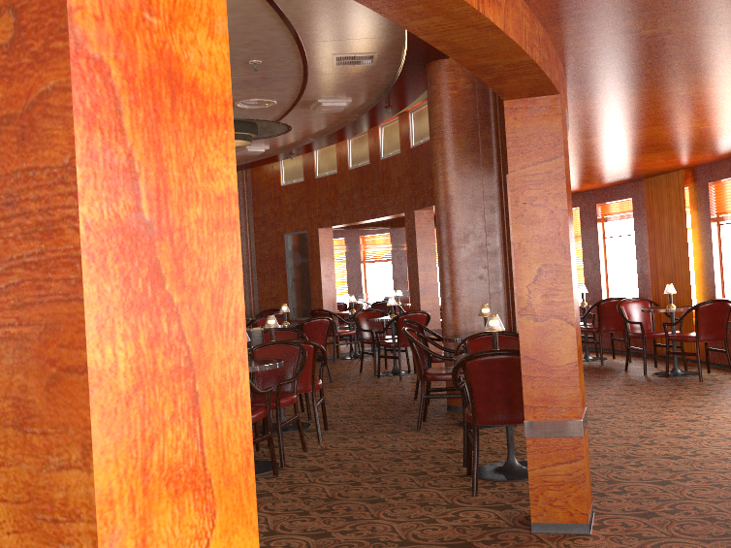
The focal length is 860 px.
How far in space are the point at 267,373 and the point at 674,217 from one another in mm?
5771

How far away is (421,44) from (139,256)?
20.1 feet

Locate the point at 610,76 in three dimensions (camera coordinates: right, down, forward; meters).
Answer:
(1.32, -1.06, 4.56)

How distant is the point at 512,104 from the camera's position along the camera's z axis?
4.05 m

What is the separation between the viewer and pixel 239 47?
7088 millimetres

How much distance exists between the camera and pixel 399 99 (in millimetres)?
9317

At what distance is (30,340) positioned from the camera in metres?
1.33

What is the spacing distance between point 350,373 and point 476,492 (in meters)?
6.54

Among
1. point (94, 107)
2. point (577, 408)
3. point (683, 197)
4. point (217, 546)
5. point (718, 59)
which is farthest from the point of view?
point (683, 197)

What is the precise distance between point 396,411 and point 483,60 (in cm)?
510

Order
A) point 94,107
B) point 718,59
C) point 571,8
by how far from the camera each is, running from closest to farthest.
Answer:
point 94,107 → point 571,8 → point 718,59

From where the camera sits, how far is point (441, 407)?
7.95 metres

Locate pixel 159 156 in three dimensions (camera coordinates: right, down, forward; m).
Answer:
(-0.33, -0.19, 1.39)

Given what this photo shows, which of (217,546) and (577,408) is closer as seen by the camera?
(217,546)

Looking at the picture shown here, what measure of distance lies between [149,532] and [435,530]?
308 cm

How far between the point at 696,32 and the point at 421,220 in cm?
720

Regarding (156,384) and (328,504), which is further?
(328,504)

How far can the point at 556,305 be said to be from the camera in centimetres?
400

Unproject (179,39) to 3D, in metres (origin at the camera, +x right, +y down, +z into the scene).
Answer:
(-0.31, -0.39, 1.44)

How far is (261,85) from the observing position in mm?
8527

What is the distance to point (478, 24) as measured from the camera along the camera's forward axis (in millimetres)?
2767

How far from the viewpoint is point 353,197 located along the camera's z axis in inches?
496

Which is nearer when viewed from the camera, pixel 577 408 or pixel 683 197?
pixel 577 408
